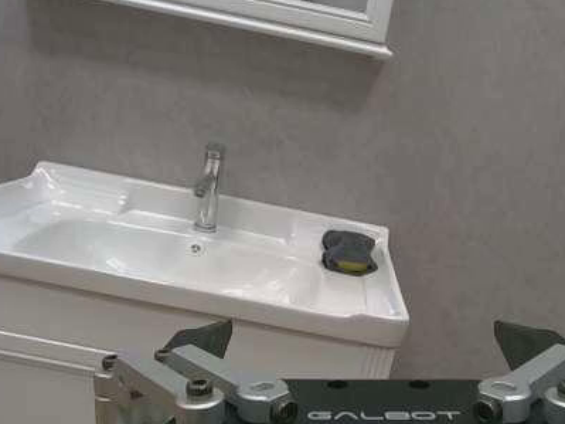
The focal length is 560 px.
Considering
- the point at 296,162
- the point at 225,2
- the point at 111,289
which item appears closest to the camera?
the point at 111,289

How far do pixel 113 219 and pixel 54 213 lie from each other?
11.4 cm

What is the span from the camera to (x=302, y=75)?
115.5cm

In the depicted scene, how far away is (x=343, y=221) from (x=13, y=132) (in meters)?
0.741

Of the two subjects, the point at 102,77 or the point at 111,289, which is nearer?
the point at 111,289

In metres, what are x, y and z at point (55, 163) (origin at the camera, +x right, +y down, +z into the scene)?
(-0.489, -0.105, 1.248)

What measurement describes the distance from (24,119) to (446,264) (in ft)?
3.197

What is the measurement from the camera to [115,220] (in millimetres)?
1156

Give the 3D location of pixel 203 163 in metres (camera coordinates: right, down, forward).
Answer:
(-0.170, -0.105, 1.221)

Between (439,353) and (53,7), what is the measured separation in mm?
1130

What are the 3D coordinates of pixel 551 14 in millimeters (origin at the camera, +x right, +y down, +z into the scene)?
(544, -400, 1061)

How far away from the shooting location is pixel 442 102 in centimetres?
113.4

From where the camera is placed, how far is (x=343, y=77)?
1.146 meters

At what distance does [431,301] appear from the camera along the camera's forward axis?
1.241m

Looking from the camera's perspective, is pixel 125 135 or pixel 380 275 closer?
pixel 380 275

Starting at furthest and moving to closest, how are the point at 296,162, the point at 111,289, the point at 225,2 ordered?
1. the point at 296,162
2. the point at 225,2
3. the point at 111,289

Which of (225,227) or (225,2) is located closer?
(225,2)

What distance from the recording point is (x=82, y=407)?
86.9 centimetres

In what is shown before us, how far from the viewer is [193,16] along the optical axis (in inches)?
41.09

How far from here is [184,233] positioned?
117.3 centimetres

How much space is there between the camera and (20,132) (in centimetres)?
124.8

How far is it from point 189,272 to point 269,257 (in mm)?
163

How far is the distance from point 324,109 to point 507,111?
0.386 metres
